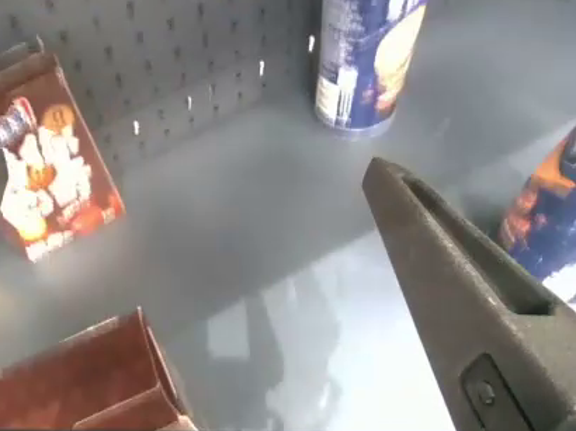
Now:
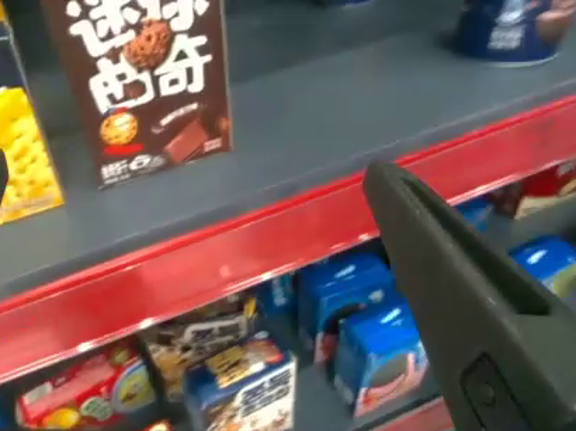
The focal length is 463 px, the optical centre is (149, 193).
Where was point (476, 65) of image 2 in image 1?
hidden
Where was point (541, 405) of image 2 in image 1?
on the gripper
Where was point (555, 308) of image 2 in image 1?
on the gripper
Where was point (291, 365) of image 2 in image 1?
out of view
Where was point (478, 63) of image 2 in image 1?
hidden
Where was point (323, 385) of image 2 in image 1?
out of view
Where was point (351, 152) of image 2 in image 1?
out of view
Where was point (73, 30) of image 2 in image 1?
out of view
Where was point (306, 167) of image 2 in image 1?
out of view
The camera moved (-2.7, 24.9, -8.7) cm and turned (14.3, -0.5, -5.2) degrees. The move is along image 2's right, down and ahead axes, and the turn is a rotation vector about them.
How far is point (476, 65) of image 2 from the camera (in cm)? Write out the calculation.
Match in image 1: hidden, so can't triangulate
Estimated depth ≈ 34.2 cm
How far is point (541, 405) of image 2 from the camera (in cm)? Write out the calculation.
Match in image 1: it moves with the camera, so can't triangulate
Estimated depth ≈ 6.5 cm
